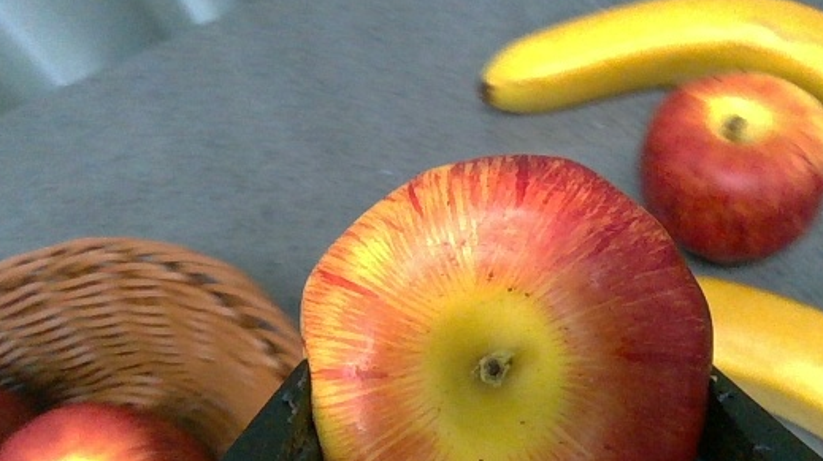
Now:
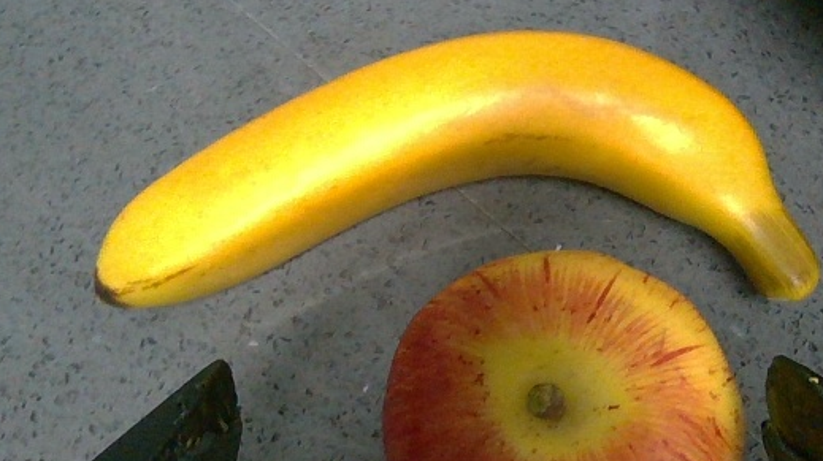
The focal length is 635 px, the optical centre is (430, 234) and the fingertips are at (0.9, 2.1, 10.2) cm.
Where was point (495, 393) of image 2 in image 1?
[712, 117]
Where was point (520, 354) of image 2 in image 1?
[727, 105]
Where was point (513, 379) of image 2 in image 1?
[722, 113]
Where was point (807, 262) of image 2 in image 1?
out of view
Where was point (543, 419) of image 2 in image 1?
[733, 129]
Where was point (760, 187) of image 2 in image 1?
out of view
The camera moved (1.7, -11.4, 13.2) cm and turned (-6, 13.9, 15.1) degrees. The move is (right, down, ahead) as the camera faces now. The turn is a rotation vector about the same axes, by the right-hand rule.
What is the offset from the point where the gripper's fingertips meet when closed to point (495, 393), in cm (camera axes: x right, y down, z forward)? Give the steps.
In image 1: (712, 117)
Lens distortion: small
With the camera's turn undone = (712, 117) rotated by (6, -13.9, -15.1) degrees = (503, 10)
Shift in y = 10 - 393 = -383 px
Pixels from centre = 10 - 234 = -224 px
Depth = (focal length * move down - pixels from centre * move ahead) / shift = (635 * (-11.4) - (-224) * 13.2) / (-383) = (-7239 - (-2956.8)) / (-383) = -4282.2 / (-383) = 11.2 cm
Right of the camera = (x - centre x) * depth / focal length = (495 - 430) * 11.2 / 635 = 1.1 cm
Down from the camera = (y - centre y) * depth / focal length = (393 - 234) * 11.2 / 635 = 2.8 cm
From the fingertips = (right, down, depth) - fingertips = (1.1, 2.8, 11.2) - (0.9, 2.1, 10.2) = (0.2, 0.7, 1.0) cm
Between the fingers? maybe
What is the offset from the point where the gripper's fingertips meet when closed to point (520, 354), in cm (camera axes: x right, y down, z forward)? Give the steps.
In image 1: (727, 105)
Lens distortion: small
With the camera's turn undone = (727, 105) rotated by (6, -13.9, -15.1) degrees = (514, -5)
Shift in y = -5 - 354 = -359 px
Pixels from centre = -5 - 234 = -239 px
Depth = (focal length * move down - pixels from centre * move ahead) / shift = (635 * (-11.4) - (-239) * 13.2) / (-359) = (-7239 - (-3154.8)) / (-359) = -4084.2 / (-359) = 11.4 cm
Right of the camera = (x - centre x) * depth / focal length = (520 - 430) * 11.4 / 635 = 1.6 cm
Down from the camera = (y - centre y) * depth / focal length = (354 - 234) * 11.4 / 635 = 2.2 cm
From the fingertips = (right, down, depth) - fingertips = (1.6, 2.2, 11.4) - (0.9, 2.1, 10.2) = (0.7, 0.1, 1.2) cm
Between the fingers? maybe
